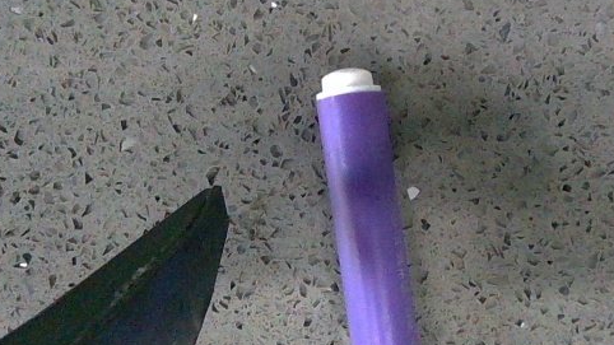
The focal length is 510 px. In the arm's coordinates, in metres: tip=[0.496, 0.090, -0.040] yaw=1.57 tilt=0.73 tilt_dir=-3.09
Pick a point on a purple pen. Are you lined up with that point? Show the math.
Purple pen: at (367, 262)
Spot straight below the gripper: (418, 210)
Gap right in the image ≈ -0.012 m
Gap up in the image ≈ -0.012 m
Image right, in the arm's axes = (cos(yaw), sin(yaw)) = (cos(1.57), sin(1.57)) = (0.001, 1.000)
Image up, in the arm's axes = (-sin(yaw), cos(yaw)) = (-1.000, 0.001)
Move = gap right · image right + gap up · image up = -0.012 · (0.001, 1.000) + (-0.012) · (-1.000, 0.001) = (0.012, -0.012) m
New position = tip + move = (0.496, 0.090) + (0.012, -0.012) = (0.508, 0.078) m
Distance to move = √(0.012² + (-0.012)²) = 0.017 m
Lined up (within 0.02 m)? 0.017 < 0.02, so yes
